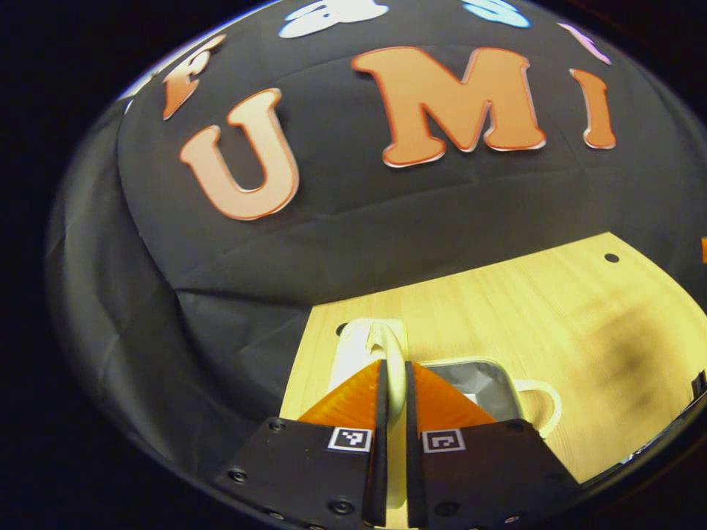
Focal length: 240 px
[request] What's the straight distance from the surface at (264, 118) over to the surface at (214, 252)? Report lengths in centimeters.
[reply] Approx. 46.2cm
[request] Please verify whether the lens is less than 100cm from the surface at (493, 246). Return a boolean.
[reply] True
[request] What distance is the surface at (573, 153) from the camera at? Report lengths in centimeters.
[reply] Approx. 33.7cm
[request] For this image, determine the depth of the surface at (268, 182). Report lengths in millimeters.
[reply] Approx. 500mm
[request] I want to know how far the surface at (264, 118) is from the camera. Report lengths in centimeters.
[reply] Approx. 39.1cm
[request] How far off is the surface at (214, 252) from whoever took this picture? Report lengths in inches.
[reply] Approx. 25.5in
